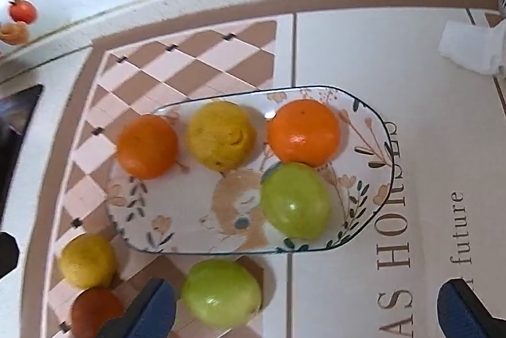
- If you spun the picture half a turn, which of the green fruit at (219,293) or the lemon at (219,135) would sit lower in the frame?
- the lemon
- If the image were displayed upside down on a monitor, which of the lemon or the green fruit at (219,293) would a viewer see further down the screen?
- the lemon
